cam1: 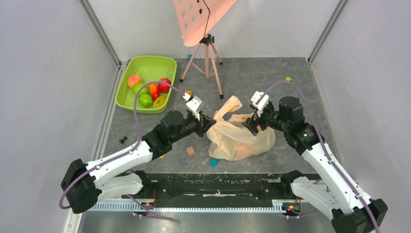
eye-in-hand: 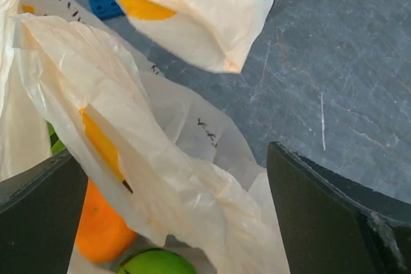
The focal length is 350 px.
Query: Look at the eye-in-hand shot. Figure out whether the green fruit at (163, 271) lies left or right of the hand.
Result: Left
